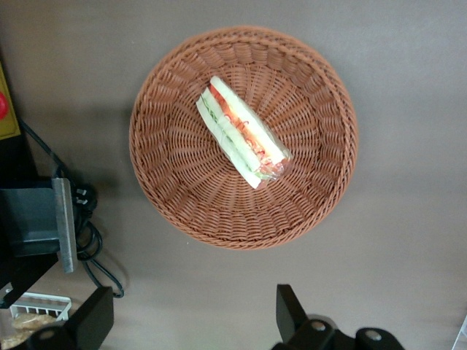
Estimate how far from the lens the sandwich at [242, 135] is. 30.7cm
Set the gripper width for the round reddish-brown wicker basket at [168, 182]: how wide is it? 28.9cm
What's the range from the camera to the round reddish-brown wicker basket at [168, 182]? 41.6cm
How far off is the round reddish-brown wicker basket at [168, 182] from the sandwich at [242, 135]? 16.1cm
